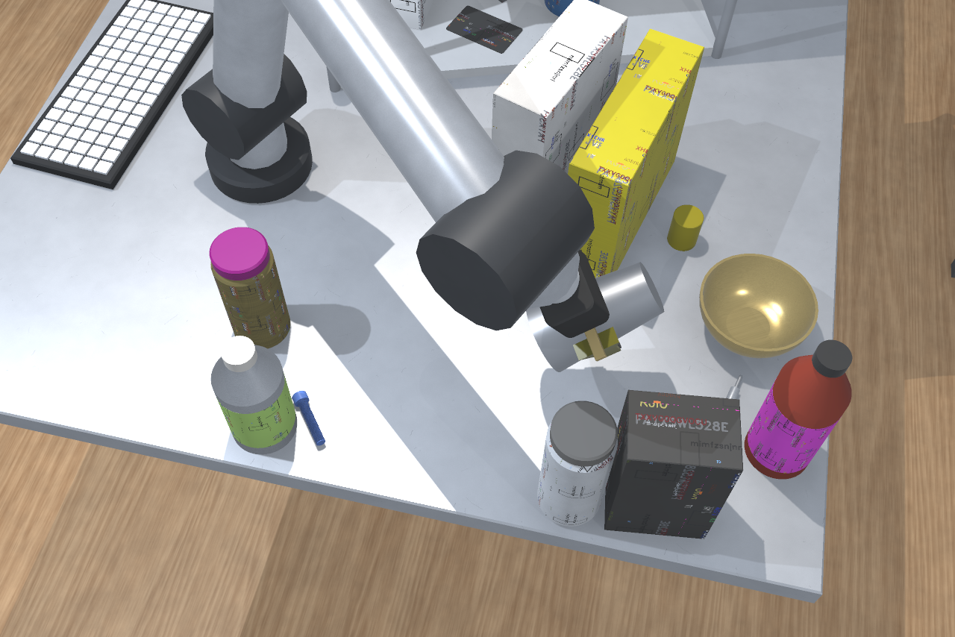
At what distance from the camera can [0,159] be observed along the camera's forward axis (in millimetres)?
2395

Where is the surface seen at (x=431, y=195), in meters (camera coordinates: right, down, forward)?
(-0.034, -0.090, 0.745)

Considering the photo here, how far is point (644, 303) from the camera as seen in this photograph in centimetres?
92.9

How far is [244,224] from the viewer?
3.796 ft

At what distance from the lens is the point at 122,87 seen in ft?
4.090

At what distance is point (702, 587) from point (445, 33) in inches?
44.06

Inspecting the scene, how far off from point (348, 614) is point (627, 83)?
117.3cm

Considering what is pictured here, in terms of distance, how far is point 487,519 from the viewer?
0.971 metres

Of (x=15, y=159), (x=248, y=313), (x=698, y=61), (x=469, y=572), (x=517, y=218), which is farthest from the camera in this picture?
(x=469, y=572)

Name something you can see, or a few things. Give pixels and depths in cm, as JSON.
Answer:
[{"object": "card", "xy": [484, 29], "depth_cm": 131.4}, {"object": "bolt", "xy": [308, 415], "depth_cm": 101.3}]

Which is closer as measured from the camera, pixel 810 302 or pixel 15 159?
pixel 810 302

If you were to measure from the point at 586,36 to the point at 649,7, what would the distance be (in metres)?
0.386

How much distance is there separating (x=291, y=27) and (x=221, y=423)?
0.579 m

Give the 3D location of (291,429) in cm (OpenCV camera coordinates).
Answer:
(-18.3, 10.9, 100.1)

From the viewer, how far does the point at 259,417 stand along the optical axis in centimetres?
93.9

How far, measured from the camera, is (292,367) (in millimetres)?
1057

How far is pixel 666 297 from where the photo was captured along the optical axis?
1.110 m

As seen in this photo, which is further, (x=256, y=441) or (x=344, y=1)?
(x=256, y=441)
